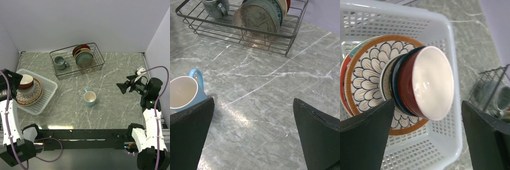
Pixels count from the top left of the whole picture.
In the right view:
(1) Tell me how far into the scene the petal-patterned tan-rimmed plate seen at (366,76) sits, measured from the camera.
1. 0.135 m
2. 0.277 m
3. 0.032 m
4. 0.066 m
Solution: 2
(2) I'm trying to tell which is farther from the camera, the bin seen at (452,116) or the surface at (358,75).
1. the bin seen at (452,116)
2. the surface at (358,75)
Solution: 1
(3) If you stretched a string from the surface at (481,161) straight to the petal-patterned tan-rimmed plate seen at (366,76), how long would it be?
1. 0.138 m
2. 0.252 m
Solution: 2
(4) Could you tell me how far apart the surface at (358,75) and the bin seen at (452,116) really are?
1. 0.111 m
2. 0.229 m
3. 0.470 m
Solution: 2
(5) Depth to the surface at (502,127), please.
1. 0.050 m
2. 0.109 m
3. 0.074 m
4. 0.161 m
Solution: 3
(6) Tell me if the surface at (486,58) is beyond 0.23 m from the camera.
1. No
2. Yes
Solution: 2
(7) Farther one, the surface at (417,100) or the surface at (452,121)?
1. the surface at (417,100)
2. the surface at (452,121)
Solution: 2
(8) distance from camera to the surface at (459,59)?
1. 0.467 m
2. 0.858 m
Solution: 1
